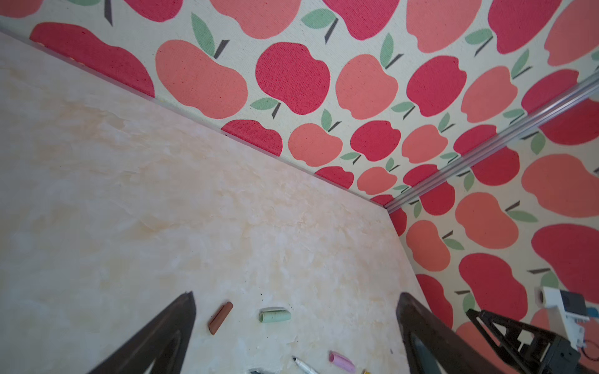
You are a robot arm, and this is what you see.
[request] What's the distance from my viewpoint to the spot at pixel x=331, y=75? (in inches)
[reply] From where the picture was taken, the spot at pixel x=331, y=75 is about 19.8 inches away.
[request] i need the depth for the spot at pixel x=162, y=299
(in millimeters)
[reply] In this image, the depth of the spot at pixel x=162, y=299 is roughly 274 millimeters.
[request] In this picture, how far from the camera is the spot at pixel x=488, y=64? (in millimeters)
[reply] The distance from the camera to the spot at pixel x=488, y=64 is 543 millimeters.
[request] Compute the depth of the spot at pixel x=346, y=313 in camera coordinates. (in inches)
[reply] The distance between the lens and the spot at pixel x=346, y=313 is 18.2 inches.
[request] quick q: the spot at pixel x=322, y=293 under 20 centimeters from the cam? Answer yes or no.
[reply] No.
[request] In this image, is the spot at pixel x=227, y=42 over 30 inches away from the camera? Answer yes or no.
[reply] No.
